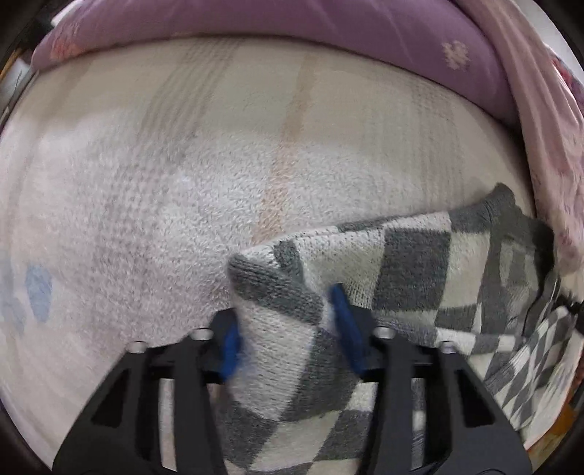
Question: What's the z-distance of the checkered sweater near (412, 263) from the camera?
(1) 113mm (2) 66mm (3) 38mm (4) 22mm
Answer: (1)

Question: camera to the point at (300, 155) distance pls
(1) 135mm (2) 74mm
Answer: (1)

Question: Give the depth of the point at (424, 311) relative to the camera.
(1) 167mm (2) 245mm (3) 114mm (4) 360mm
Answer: (3)

